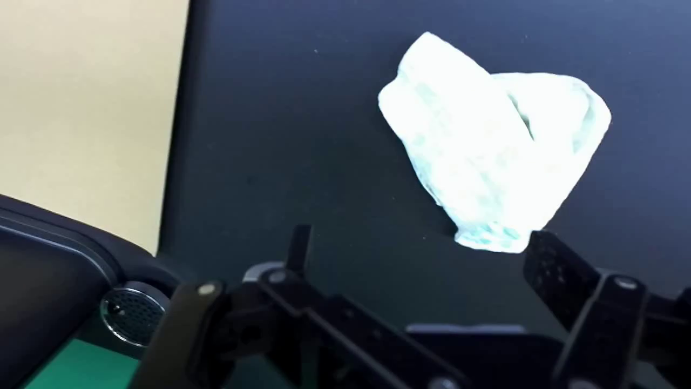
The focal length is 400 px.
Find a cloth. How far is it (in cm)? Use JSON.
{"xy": [500, 133], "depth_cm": 31.4}
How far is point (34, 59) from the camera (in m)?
0.388
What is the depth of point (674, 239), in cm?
38.3
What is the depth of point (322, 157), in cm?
39.4
